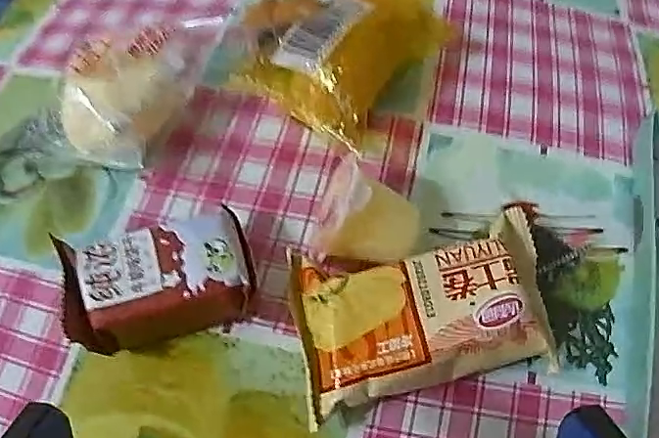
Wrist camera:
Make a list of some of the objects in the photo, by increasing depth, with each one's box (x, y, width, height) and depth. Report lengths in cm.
1. yellow snack package: [291, 206, 266, 220]; 20.1 cm
2. brown snack package: [56, 206, 201, 149]; 21.7 cm
3. white snack package: [60, 18, 166, 151]; 25.1 cm

